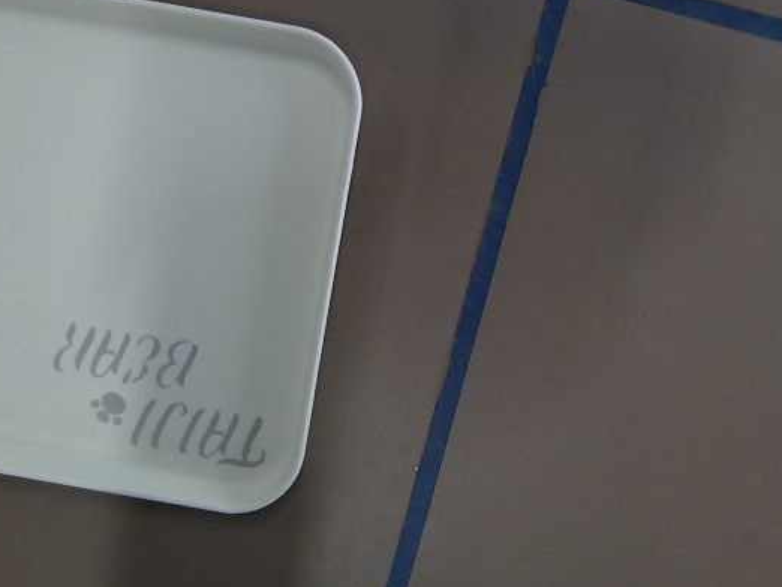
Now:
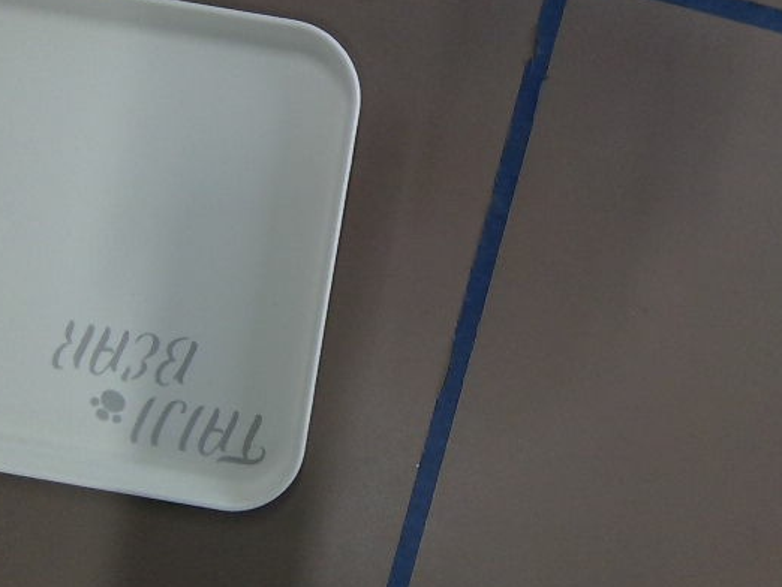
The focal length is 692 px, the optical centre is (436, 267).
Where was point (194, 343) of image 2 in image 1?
[194, 346]
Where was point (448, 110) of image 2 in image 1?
[449, 116]
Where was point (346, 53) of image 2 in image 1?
[348, 59]
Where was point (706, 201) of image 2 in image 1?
[703, 207]
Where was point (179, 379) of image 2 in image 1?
[179, 382]
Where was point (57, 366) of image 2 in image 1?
[58, 368]
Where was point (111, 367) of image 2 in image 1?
[112, 370]
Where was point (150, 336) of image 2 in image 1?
[151, 338]
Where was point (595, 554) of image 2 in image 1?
[592, 557]
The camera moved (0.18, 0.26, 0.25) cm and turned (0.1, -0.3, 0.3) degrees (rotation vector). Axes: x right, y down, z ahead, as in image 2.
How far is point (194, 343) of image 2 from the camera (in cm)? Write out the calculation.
Same point in image 1: (194, 346)
Lens distortion: small
With the camera's turn undone = (194, 346) rotated by (-0.1, 0.3, -0.3) degrees = (198, 348)
Disparity in y = 348 - 343 = 5 px, too small to triangulate
Depth by eye ≈ 32.5 cm
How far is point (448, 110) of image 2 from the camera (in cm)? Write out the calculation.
Same point in image 1: (449, 116)
Lens distortion: small
With the camera's turn undone = (449, 116) rotated by (-0.1, 0.3, -0.3) degrees = (452, 117)
Disparity in y = 117 - 110 = 7 px, too small to triangulate
Depth by eye ≈ 31.9 cm
